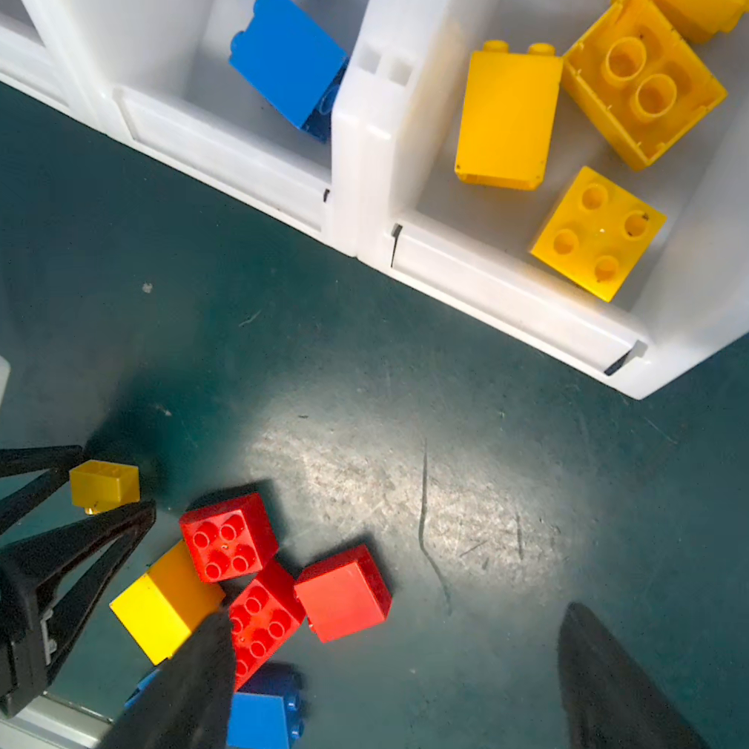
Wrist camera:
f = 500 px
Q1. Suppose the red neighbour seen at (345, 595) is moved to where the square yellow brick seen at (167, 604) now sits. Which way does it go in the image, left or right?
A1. Left

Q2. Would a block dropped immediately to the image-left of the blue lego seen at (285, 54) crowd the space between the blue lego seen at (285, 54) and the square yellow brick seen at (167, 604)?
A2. Yes

